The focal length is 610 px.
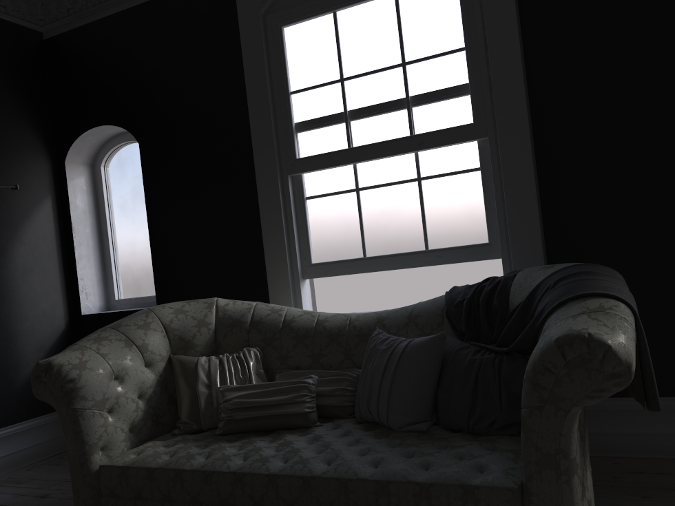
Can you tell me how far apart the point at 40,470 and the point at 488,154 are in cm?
386

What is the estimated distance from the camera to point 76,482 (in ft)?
9.67

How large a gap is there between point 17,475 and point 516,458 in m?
3.75

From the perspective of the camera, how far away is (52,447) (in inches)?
191

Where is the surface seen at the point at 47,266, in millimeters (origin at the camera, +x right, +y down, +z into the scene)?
(-2393, 109, 5064)

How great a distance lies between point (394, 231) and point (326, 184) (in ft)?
1.91

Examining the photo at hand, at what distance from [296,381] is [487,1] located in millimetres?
2410

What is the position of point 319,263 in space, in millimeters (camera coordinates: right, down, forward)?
(-124, 71, 4162)

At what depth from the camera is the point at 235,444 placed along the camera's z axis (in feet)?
9.48

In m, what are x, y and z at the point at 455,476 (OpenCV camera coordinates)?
(0.43, 0.81, 2.19)

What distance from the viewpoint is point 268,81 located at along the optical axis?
4.21 m

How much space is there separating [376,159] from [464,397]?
5.88ft

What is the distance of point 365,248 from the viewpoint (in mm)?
4031

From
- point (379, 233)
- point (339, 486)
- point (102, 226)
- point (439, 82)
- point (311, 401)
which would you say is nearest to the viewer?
point (339, 486)

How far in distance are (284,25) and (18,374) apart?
329 centimetres

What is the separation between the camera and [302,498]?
2409mm

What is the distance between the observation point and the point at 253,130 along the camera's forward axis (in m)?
4.26

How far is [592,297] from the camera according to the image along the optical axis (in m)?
2.24

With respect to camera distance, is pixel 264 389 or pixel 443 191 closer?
pixel 264 389

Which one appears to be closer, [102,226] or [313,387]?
[313,387]

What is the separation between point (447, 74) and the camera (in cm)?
372

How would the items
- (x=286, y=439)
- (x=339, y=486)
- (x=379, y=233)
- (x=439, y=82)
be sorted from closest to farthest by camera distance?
(x=339, y=486)
(x=286, y=439)
(x=439, y=82)
(x=379, y=233)

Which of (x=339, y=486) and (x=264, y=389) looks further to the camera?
(x=264, y=389)
